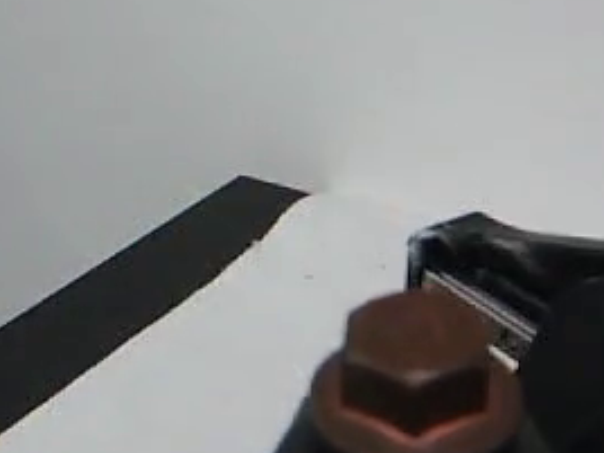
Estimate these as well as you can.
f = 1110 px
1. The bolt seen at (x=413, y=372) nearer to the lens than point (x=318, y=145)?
Yes
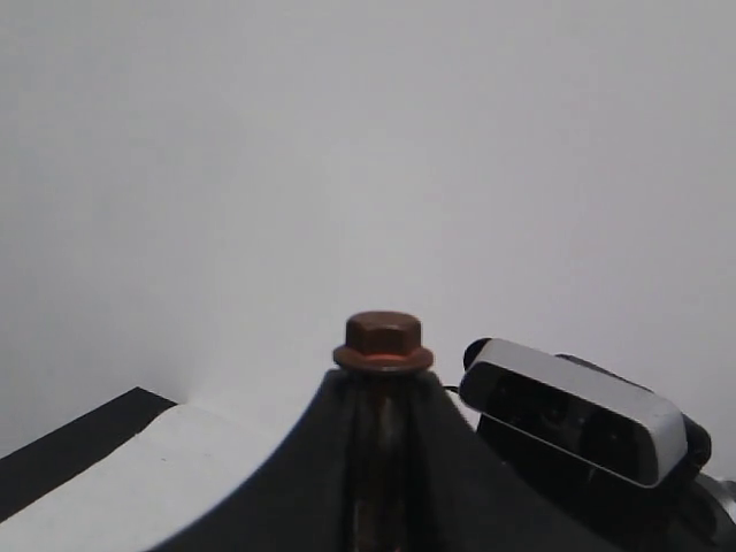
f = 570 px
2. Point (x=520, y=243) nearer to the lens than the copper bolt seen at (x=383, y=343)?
No
